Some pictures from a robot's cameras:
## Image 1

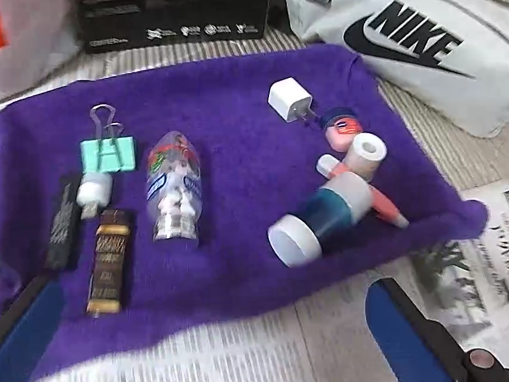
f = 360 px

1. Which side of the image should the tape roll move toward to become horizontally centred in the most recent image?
left
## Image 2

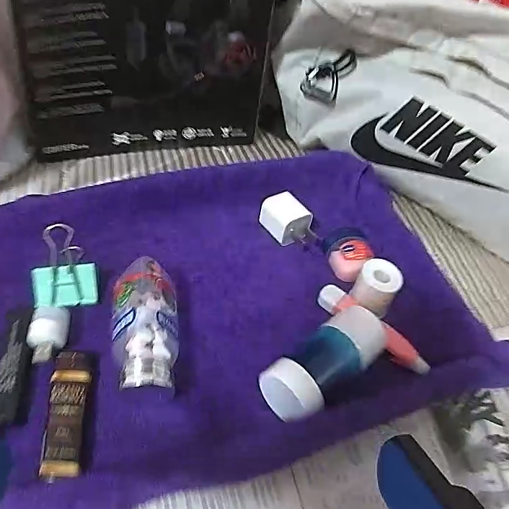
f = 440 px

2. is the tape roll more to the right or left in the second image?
right
